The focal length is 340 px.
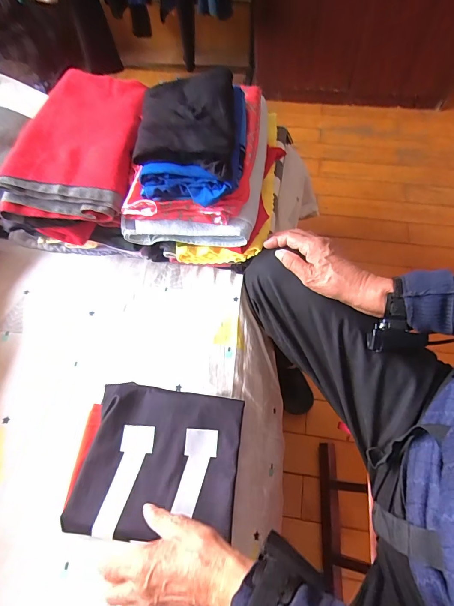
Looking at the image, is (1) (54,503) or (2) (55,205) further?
(2) (55,205)

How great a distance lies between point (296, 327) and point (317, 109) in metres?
1.295

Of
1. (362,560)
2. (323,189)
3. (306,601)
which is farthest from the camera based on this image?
(323,189)

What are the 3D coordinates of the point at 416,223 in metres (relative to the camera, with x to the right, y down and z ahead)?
(0.635, -0.268, 1.132)

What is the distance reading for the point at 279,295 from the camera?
0.506 metres

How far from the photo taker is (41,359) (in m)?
0.543

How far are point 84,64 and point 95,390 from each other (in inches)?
67.89

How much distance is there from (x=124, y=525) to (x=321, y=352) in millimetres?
345

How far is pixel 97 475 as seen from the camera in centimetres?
44.8

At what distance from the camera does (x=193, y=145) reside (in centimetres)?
47.8

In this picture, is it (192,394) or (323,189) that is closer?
(192,394)

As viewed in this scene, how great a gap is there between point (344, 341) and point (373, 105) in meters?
1.389

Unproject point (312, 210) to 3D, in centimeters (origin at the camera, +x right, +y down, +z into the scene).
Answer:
(24.7, -26.7, 97.7)

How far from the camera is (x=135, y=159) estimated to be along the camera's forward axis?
49.4 cm

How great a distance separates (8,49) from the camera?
146.0cm

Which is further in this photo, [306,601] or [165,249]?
[165,249]

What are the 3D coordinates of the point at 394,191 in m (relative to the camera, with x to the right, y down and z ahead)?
(0.605, -0.401, 1.218)

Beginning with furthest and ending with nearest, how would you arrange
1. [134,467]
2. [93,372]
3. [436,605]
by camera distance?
[93,372], [134,467], [436,605]

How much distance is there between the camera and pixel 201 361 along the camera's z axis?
20.69 inches

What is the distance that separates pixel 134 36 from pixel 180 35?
0.770ft

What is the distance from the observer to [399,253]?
109.5 centimetres

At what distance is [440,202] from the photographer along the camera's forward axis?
1.174 metres

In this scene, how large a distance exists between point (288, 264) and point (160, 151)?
0.242 m
